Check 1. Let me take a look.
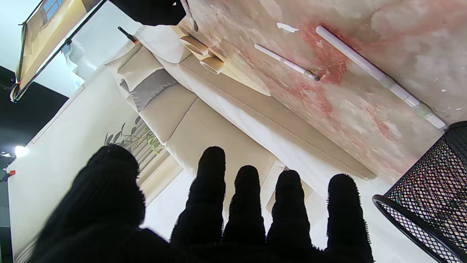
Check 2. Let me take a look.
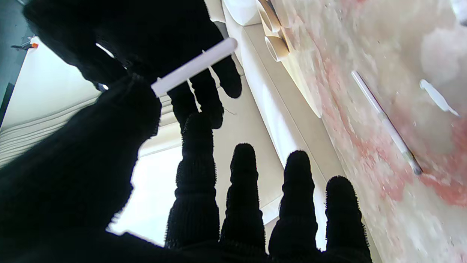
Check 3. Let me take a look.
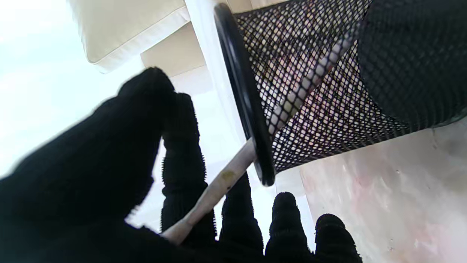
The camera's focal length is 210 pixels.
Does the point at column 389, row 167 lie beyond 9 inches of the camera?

No

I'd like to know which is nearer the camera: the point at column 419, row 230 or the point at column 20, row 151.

The point at column 419, row 230 is nearer the lens.

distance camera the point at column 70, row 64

That's 15.4 inches.

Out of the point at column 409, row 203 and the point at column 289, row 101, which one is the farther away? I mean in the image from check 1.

The point at column 289, row 101 is further away.

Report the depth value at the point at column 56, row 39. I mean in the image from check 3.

The point at column 56, row 39 sits about 15.3 inches away.

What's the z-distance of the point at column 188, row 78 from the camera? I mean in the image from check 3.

Close to 17.2 inches.

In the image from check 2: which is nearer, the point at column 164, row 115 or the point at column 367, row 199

Looks like the point at column 367, row 199.

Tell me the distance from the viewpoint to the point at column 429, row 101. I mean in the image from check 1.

7.4 inches or so.

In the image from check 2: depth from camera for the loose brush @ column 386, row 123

Its depth is about 10.2 inches.

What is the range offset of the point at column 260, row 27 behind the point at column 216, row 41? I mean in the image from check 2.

22.5 inches farther.

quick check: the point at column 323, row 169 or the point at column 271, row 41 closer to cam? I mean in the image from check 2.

The point at column 323, row 169 is closest.

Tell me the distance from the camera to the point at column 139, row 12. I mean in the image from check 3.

Estimated at 16.5 inches.

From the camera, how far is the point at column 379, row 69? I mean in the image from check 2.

It's about 9.8 inches away.

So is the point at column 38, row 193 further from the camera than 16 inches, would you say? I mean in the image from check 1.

Yes

